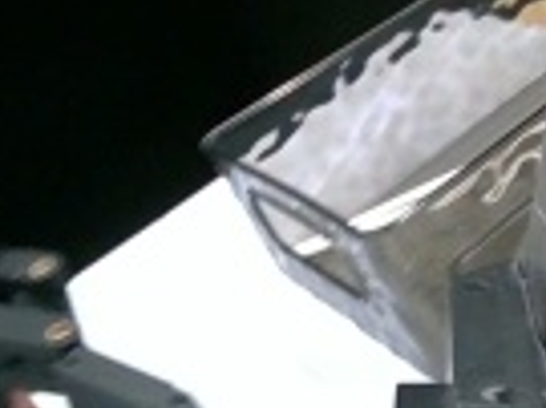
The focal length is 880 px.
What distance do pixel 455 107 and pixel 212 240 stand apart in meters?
0.153

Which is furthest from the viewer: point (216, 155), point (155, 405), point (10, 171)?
point (10, 171)

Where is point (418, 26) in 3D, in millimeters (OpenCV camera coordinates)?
(73, -87, 434)

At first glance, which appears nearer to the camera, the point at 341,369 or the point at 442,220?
the point at 442,220

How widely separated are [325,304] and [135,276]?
5.96 inches

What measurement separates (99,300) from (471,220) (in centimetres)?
27.4

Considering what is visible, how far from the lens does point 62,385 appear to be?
0.211m

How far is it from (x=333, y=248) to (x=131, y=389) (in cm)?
14.7

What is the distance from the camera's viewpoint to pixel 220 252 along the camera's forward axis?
487 millimetres

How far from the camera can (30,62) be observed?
85.2 centimetres

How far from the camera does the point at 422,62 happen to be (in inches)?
17.30

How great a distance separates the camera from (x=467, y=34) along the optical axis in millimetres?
448

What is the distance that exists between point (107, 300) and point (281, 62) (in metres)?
0.539

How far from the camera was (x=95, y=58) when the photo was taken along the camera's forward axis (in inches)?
34.78

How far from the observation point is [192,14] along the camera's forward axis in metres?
0.930

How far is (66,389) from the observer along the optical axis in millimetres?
212

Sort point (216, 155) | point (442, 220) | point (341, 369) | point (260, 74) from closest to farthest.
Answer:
1. point (442, 220)
2. point (341, 369)
3. point (216, 155)
4. point (260, 74)

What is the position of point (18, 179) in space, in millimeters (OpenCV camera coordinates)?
(-225, -20, 860)

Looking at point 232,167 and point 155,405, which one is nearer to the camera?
point 155,405

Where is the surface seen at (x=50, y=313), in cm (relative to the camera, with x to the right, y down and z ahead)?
(-5.2, 2.6, 22.2)

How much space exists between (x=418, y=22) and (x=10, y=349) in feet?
0.932

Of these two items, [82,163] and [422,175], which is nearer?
[422,175]

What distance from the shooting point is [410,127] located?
44.3 centimetres
